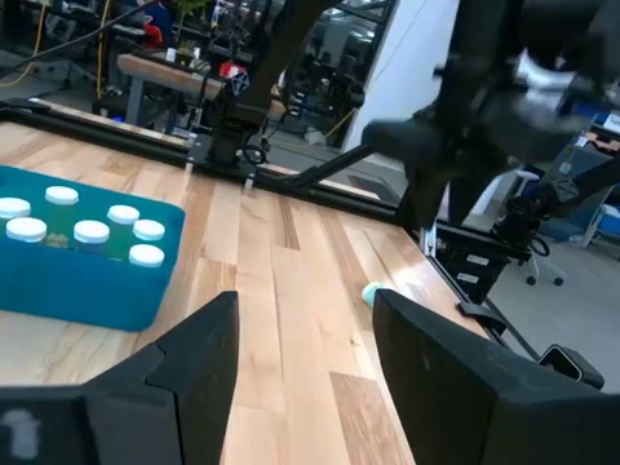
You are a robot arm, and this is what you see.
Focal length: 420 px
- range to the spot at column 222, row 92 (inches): 27
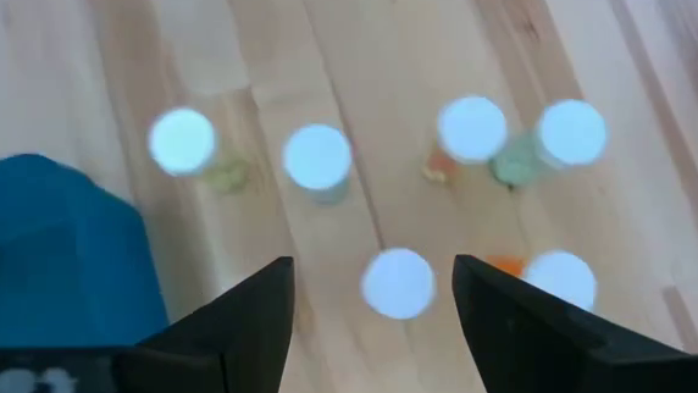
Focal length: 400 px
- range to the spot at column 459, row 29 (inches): 9
